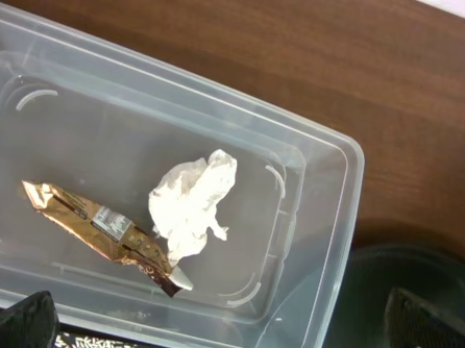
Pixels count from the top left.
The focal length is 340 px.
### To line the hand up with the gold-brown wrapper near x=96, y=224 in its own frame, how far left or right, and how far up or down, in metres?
left: 0.111, down: 0.086

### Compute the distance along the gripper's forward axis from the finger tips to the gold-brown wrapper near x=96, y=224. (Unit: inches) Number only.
7.1

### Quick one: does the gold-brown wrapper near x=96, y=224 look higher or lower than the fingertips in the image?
higher

